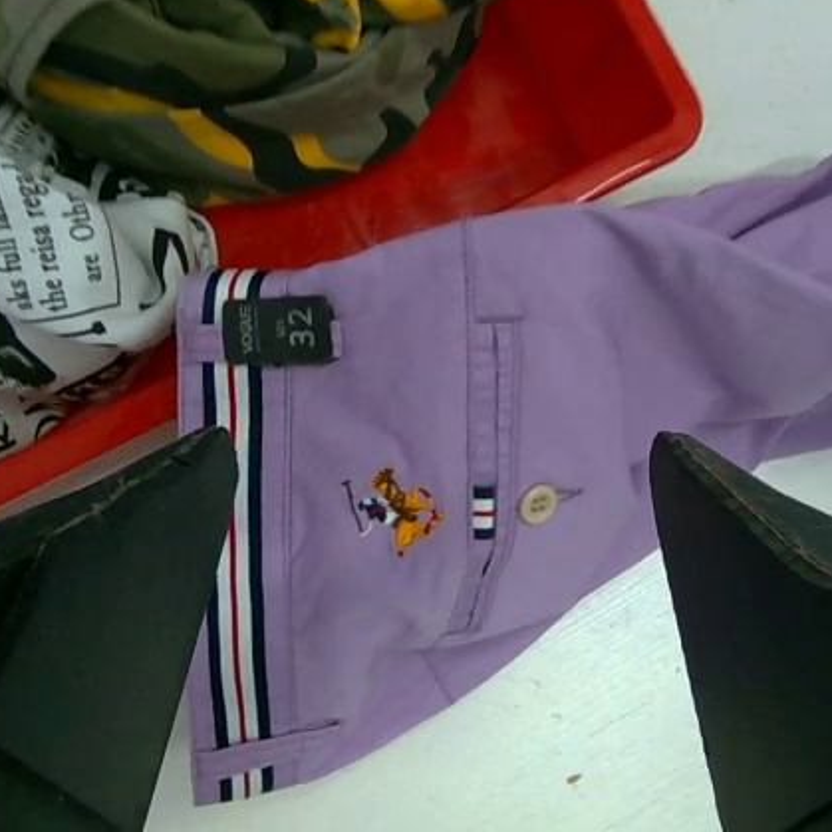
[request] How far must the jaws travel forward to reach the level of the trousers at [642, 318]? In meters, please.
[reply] 0.11 m
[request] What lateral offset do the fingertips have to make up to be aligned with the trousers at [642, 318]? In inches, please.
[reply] 3 in right
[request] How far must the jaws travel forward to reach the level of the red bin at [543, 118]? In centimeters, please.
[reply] 26 cm
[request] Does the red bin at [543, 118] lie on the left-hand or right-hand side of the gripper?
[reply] Right
